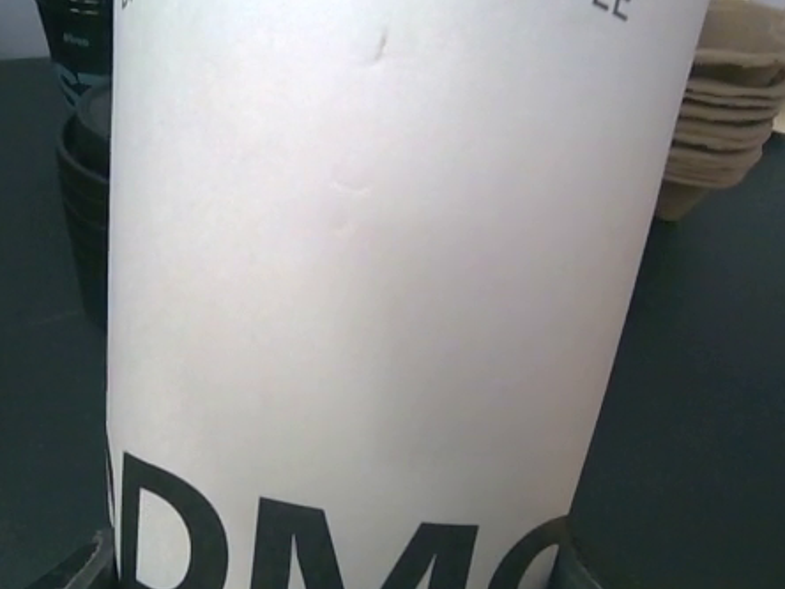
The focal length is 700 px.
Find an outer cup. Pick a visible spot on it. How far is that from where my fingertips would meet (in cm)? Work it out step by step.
Where the fingertips would meet: at (331, 579), depth ≈ 9.6 cm
Outer cup: at (372, 266), depth ≈ 6.6 cm
Forward = object depth - fingertip depth = 6.6 - 9.6 = -3.0 cm
Right of the fingertips ≈ 0.3 cm
Down from the fingertips ≈ -4.0 cm
Total distance = √(forward² + right² + down²) = √((-3.0)² + 0.3² + (-4.0)²) = 5.0 cm
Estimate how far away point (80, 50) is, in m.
0.381
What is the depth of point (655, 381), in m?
0.338
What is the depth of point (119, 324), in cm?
8.3
